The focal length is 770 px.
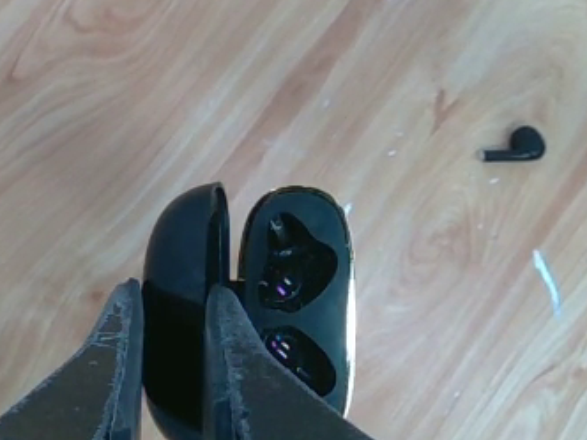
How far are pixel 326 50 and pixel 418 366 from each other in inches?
6.33

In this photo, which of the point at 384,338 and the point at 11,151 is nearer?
the point at 11,151

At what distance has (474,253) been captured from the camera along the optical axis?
1.280ft

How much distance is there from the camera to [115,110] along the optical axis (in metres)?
0.355

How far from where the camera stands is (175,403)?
136 mm

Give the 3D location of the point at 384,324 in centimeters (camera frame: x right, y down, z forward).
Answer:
(4.1, 4.9, 37.1)

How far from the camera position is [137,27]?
365 millimetres

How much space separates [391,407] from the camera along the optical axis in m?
0.365

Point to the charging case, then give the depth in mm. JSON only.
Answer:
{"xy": [297, 313], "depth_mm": 153}

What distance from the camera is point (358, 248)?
375mm

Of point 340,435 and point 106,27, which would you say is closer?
point 340,435

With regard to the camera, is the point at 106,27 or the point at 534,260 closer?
the point at 106,27

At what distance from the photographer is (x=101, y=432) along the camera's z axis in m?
0.080

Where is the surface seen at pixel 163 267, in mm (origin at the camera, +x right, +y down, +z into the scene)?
(-24, 9, 138)

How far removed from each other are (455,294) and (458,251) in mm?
21

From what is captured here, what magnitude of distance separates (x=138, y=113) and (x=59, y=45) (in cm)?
5.1

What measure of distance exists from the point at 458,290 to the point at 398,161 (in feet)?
0.226

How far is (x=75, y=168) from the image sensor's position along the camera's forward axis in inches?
13.60
